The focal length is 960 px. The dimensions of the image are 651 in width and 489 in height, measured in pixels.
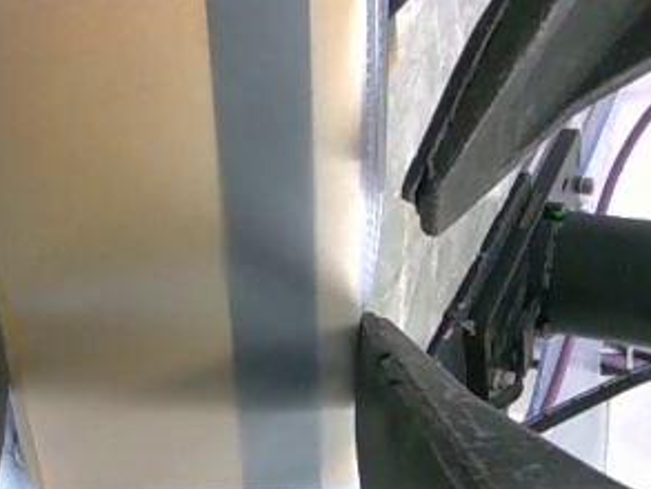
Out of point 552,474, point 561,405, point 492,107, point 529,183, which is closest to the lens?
point 552,474

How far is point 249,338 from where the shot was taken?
14.1 cm

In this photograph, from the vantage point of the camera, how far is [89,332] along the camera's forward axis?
0.451ft

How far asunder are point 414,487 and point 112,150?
5.8 cm

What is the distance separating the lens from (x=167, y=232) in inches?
5.17

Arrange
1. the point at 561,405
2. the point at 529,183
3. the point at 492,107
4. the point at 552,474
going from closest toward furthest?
the point at 552,474
the point at 492,107
the point at 529,183
the point at 561,405

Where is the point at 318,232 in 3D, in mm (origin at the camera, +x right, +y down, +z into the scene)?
(-1, -2, 134)

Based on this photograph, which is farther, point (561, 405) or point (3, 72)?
point (561, 405)

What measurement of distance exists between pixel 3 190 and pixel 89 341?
0.026 meters

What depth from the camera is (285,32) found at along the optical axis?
12.0cm

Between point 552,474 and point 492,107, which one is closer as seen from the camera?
point 552,474

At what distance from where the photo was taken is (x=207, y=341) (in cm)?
14.1

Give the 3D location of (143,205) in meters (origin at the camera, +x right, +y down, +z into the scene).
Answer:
(-0.025, -0.005, 0.129)

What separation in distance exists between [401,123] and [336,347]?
0.185m

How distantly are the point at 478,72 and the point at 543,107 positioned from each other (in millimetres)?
16

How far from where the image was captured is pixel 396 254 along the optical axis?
1.083 ft

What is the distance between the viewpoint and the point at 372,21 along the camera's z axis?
0.123 metres

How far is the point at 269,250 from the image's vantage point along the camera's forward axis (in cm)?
13.4

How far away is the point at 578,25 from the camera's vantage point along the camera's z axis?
123 mm

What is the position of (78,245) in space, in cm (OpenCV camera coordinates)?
(-3.4, 0.0, 13.1)

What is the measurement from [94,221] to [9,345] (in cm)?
2.4

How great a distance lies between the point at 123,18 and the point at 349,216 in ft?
0.133
